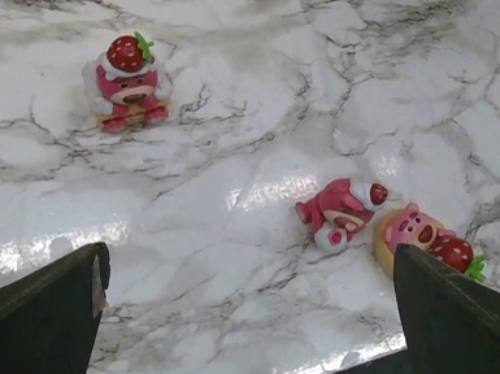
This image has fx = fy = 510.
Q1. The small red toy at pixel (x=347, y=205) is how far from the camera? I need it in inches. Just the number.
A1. 13

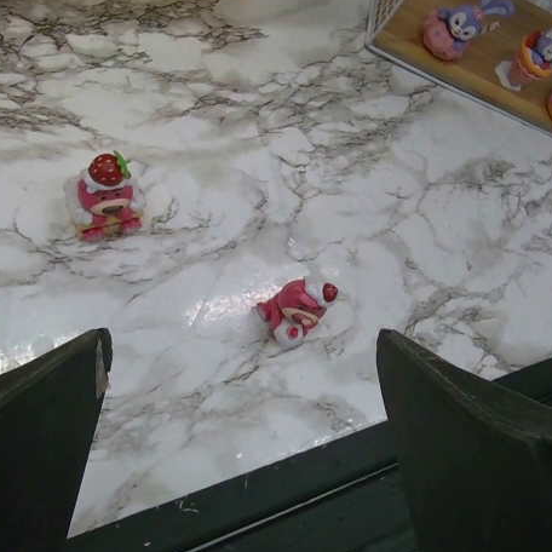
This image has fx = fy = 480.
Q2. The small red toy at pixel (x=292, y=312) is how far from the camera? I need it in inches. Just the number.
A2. 14

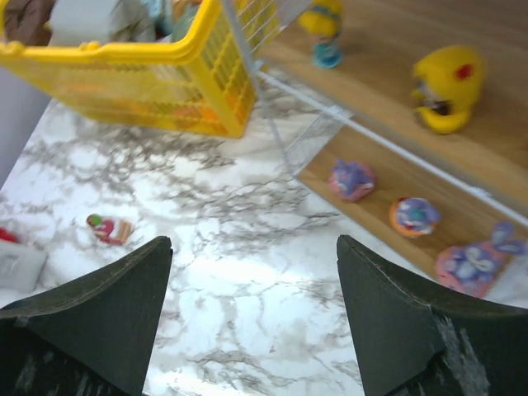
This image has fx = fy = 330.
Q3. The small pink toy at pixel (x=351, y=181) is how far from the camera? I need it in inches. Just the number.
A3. 17

